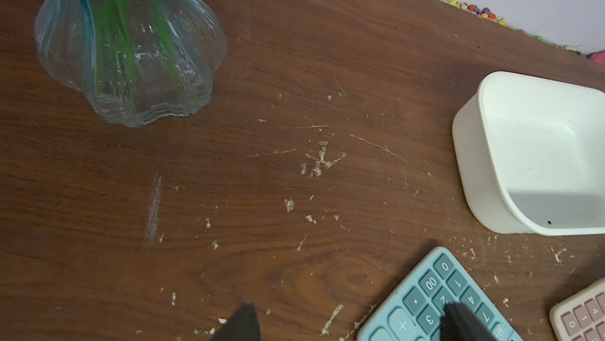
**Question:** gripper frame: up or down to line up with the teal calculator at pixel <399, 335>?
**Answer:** down

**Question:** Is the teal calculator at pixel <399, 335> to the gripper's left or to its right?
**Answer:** right

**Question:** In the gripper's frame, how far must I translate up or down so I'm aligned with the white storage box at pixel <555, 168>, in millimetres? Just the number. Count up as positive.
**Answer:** -108

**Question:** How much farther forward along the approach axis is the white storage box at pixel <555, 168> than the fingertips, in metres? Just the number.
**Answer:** 0.269

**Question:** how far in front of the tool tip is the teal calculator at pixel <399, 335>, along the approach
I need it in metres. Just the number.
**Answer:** 0.089

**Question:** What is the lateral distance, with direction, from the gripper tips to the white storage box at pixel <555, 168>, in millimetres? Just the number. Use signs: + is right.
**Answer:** 265

